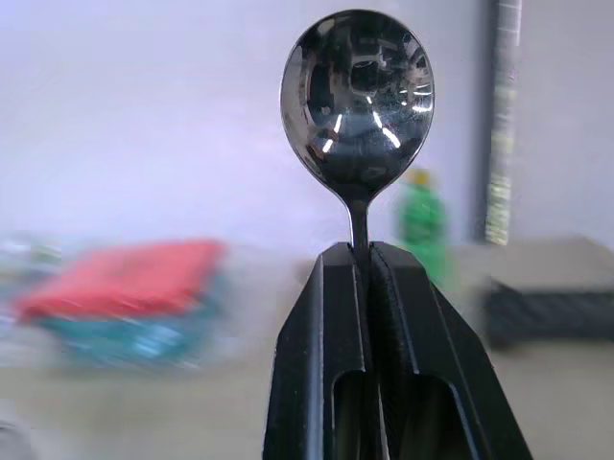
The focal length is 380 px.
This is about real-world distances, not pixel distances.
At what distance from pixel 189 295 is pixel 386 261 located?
405mm

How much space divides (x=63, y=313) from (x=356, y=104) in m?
0.47

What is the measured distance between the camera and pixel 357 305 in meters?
0.07

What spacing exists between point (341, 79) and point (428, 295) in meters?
0.07

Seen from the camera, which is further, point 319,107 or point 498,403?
point 319,107

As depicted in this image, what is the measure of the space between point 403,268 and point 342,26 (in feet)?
0.24

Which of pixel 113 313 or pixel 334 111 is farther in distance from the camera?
pixel 113 313

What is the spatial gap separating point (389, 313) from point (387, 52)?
0.253 feet

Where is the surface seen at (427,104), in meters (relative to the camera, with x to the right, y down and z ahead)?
(0.036, -0.036, 0.109)

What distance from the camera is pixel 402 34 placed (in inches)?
4.21

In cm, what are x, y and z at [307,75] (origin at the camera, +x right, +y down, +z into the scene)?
(0.2, -4.4, 10.8)

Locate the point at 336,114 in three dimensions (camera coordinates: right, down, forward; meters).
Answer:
(0.010, -0.033, 0.109)

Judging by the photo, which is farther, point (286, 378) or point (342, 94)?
point (342, 94)

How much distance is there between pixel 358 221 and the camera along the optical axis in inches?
4.23

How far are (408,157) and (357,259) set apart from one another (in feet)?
0.12

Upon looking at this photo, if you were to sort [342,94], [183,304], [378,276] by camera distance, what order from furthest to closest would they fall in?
[183,304] > [342,94] > [378,276]

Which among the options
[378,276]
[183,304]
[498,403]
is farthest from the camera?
[183,304]

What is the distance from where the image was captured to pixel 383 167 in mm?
109

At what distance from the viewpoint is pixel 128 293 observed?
0.45m

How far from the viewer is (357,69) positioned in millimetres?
108

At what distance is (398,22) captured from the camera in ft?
0.35

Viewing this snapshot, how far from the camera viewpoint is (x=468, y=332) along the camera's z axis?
0.07 metres

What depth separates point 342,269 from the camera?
0.07 metres
